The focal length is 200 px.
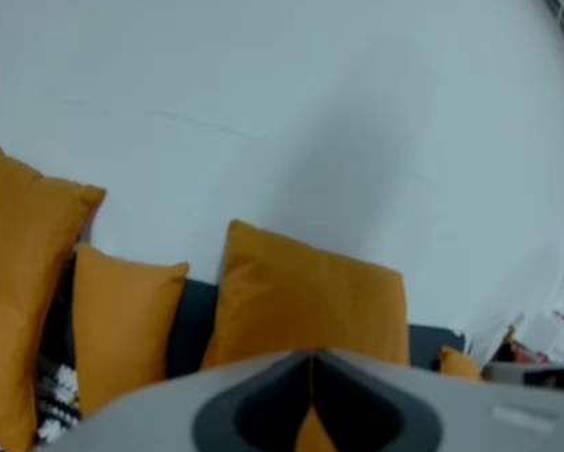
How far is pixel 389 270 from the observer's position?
1.252ft

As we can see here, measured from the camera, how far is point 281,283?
11.26 inches

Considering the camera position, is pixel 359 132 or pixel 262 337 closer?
pixel 262 337

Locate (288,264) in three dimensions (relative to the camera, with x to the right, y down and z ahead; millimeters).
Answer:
(9, 58, 310)

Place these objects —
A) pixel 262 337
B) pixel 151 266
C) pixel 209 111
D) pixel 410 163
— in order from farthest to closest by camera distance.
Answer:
1. pixel 410 163
2. pixel 209 111
3. pixel 151 266
4. pixel 262 337

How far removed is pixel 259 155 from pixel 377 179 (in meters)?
0.239

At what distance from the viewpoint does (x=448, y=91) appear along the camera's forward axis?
1.211 ft

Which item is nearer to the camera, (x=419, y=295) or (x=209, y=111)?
(x=209, y=111)

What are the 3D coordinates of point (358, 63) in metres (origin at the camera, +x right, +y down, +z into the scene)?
(0.143, -0.334, 0.342)

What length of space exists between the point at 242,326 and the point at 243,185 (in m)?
0.240

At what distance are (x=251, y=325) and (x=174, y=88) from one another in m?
0.418

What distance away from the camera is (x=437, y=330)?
490 mm

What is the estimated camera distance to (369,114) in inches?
14.35

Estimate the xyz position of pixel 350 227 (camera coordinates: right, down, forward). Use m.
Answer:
(0.141, 0.001, 0.406)

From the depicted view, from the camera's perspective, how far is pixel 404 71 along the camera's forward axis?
352 millimetres

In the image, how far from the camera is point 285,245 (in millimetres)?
346

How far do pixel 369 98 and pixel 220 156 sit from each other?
310 millimetres

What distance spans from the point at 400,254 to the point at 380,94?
0.359m

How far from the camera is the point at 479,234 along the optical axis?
0.455 meters

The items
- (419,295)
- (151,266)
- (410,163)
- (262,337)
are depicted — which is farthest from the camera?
(419,295)

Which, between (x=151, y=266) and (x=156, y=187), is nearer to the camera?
(x=151, y=266)

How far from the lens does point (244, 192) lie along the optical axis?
37.5 cm

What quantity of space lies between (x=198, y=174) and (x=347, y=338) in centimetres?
37.4
